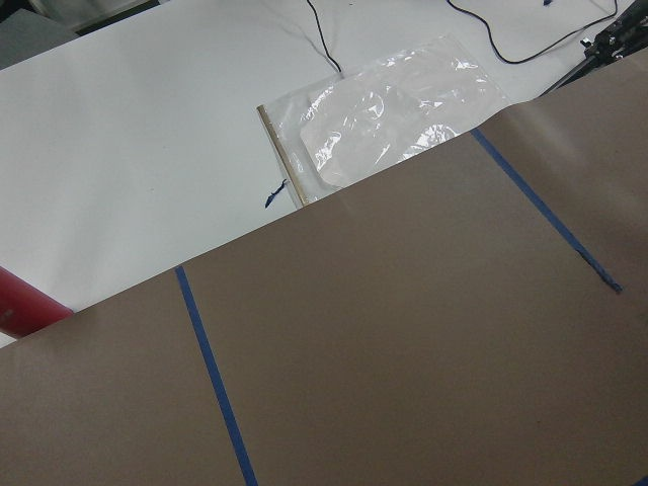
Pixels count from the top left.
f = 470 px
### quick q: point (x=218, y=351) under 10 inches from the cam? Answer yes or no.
no

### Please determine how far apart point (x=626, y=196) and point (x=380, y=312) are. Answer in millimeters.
306

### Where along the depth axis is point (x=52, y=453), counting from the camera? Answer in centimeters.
47.6

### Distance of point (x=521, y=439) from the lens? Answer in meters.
0.424

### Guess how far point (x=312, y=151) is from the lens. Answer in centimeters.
75.2

